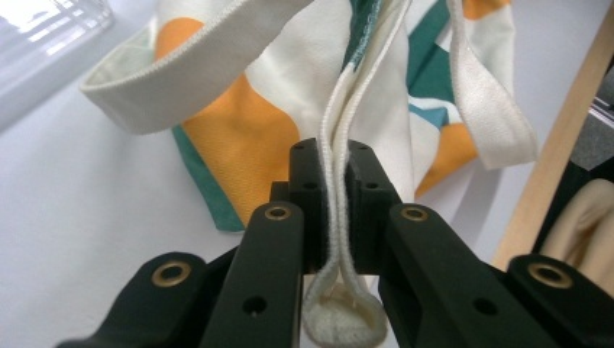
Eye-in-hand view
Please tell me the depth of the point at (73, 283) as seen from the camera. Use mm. 160 mm.
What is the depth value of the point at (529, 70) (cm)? 27.3 cm.
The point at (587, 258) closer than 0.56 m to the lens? Yes.
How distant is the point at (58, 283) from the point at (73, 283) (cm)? 0.7 cm.
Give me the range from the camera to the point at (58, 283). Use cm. 15.9 cm.
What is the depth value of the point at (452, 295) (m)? 0.054 m.
